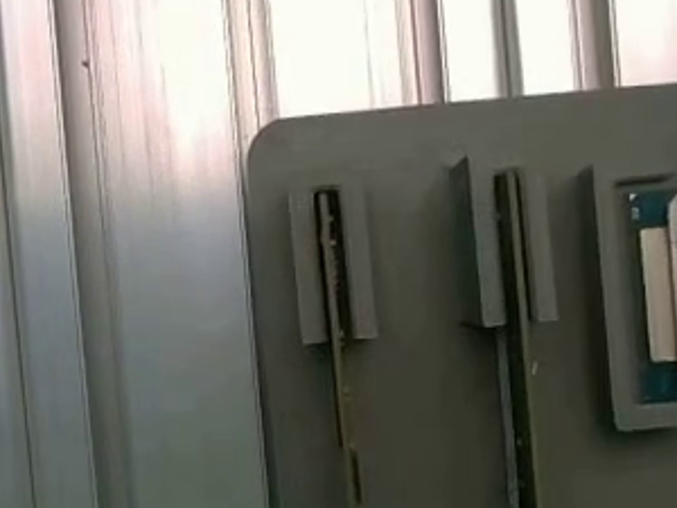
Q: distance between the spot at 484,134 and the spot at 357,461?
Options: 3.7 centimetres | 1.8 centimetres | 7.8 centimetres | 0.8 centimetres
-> 7.8 centimetres
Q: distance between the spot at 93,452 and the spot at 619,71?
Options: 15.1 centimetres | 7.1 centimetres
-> 15.1 centimetres
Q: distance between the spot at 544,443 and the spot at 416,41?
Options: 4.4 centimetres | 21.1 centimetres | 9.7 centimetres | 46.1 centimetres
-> 9.7 centimetres
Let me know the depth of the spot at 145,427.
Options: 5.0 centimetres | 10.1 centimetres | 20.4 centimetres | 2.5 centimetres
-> 20.4 centimetres
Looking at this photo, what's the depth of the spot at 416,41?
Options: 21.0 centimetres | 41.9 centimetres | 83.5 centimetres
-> 21.0 centimetres
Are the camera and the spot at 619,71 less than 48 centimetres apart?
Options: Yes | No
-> Yes
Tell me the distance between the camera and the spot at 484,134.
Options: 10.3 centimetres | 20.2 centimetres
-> 20.2 centimetres
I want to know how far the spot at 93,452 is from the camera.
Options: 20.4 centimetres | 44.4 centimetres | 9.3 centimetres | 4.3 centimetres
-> 20.4 centimetres
